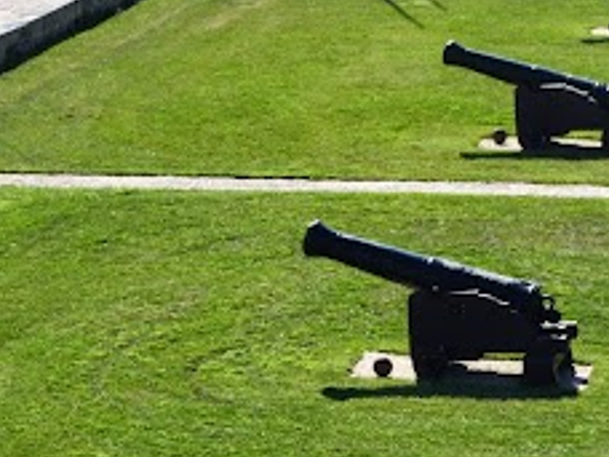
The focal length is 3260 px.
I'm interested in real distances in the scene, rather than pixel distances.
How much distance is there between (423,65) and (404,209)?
7.44 m

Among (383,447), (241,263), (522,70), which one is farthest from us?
(522,70)

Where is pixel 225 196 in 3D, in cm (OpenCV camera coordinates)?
(-64, -26, 2658)

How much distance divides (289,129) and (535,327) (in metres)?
9.50

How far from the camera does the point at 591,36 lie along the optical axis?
35.4 meters

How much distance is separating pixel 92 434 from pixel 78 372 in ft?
4.72

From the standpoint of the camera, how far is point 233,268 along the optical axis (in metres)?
24.1

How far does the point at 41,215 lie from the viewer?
25.8m

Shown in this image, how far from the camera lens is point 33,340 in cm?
2208

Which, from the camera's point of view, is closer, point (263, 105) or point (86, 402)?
point (86, 402)

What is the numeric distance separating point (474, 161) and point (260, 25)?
316 inches

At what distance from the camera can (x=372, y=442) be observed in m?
19.6

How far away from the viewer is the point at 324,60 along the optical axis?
33713 millimetres

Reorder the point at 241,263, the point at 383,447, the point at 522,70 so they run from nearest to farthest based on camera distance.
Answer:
the point at 383,447
the point at 241,263
the point at 522,70

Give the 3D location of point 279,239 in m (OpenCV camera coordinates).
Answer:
(-0.19, 0.08, 25.02)

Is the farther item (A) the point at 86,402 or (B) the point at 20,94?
(B) the point at 20,94

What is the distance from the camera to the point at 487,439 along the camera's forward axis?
19614 mm

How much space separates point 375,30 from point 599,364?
581 inches

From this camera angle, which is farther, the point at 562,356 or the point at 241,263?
the point at 241,263

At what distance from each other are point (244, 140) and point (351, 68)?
421 cm

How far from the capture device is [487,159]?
28511 mm

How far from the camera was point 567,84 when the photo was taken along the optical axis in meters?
28.7

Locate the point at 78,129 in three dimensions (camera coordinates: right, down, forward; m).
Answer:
(-2.03, -0.89, 29.45)
